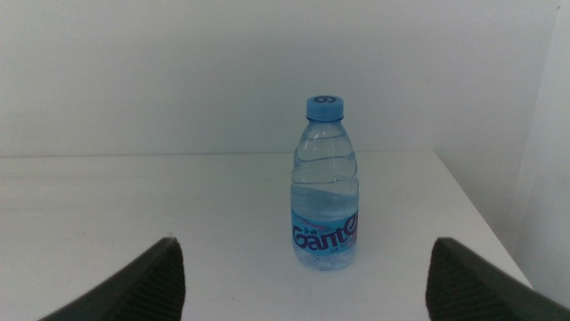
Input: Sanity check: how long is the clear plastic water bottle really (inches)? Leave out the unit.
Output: 6.4
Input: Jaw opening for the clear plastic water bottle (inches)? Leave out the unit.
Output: 2.4
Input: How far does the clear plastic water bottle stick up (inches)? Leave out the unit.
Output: 6.4
